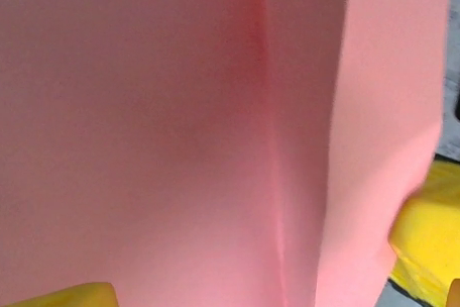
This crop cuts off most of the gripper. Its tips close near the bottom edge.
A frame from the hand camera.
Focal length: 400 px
Looking at this frame, how far are the fingertips from the pink paper at pixel 194,125?
Answer:
2.6 in
